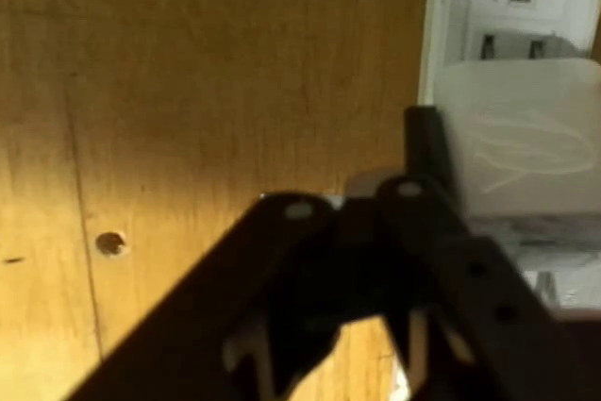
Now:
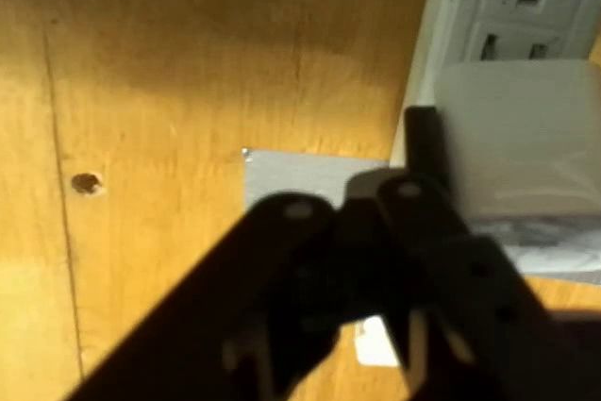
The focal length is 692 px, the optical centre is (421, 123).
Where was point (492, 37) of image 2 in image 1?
[489, 38]
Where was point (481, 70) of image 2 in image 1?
[478, 69]
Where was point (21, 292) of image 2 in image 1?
[51, 369]
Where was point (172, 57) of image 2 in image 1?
[185, 101]
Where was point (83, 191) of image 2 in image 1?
[108, 252]
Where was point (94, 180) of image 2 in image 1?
[118, 240]
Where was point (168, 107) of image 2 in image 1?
[185, 154]
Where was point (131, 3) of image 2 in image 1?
[144, 49]
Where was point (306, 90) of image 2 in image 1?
[317, 125]
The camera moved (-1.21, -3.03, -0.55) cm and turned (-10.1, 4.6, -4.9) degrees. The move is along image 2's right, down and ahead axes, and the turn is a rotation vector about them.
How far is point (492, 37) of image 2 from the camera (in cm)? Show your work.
In image 1: (489, 38)
Lens distortion: small
Corrected for the turn = (489, 38) rotated by (10.1, -4.6, 4.9) degrees = (447, -85)
Shift in y = -85 - 37 = -122 px
Pixels from centre = -85 - 123 = -208 px
Depth = (focal length * move down - pixels from centre * move ahead) / shift = (692 * (-3.03) - (-208) * (-0.55)) / (-122) = (-2096.76 - 114.4) / (-122) = -2211.16 / (-122) = 18.1 cm
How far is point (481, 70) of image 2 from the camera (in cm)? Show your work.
In image 1: (478, 69)
Lens distortion: small
Corrected for the turn = (478, 69) rotated by (10.1, -4.6, 4.9) degrees = (433, -53)
Shift in y = -53 - 70 = -123 px
Pixels from centre = -53 - 123 = -176 px
Depth = (focal length * move down - pixels from centre * move ahead) / shift = (692 * (-3.03) - (-176) * (-0.55)) / (-123) = (-2096.76 - 96.8) / (-123) = -2193.56 / (-123) = 17.8 cm
